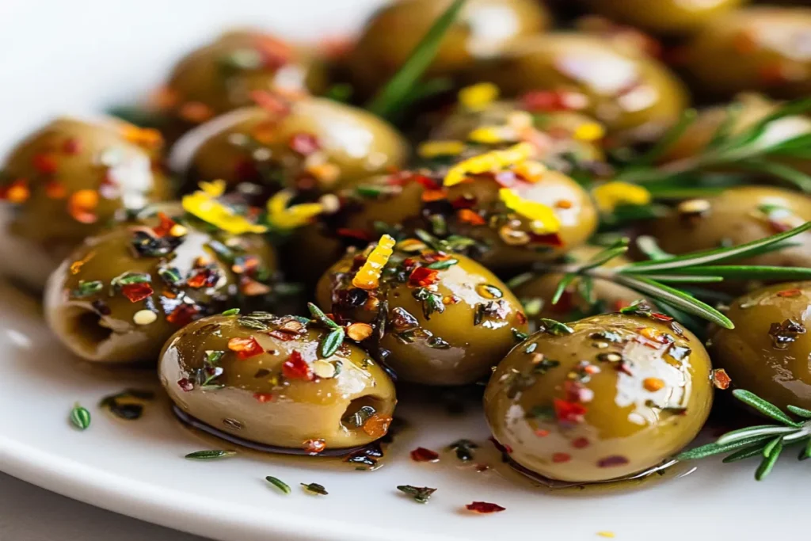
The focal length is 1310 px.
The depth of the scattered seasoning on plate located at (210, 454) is 0.134m.
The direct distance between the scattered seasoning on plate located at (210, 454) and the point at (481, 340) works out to 0.030m.
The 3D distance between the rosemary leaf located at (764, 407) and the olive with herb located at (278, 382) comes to 0.049m.
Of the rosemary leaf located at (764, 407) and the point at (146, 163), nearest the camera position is the rosemary leaf located at (764, 407).
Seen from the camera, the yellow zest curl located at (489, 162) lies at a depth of 0.149m.
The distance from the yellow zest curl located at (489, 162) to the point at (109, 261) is 0.044m.
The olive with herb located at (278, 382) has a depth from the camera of 0.131m.
